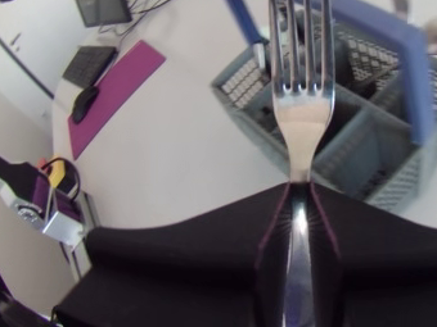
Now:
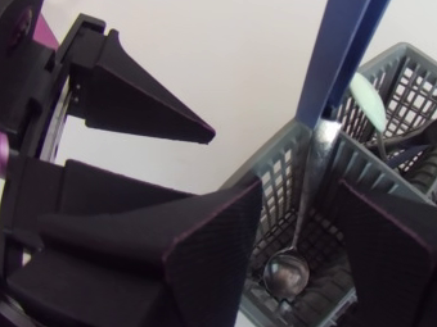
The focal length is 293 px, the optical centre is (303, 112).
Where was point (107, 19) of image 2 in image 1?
[194, 39]
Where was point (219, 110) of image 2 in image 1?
hidden
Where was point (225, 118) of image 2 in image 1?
hidden
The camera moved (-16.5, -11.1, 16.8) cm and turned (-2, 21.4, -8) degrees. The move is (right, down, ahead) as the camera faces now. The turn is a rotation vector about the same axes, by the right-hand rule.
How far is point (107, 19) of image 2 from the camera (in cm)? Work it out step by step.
Match in image 1: (194, 39)
Lens distortion: too large to triangulate
Depth ≈ 33.9 cm
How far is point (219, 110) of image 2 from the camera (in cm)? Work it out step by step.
Match in image 1: hidden, so can't triangulate
Depth ≈ 26.3 cm
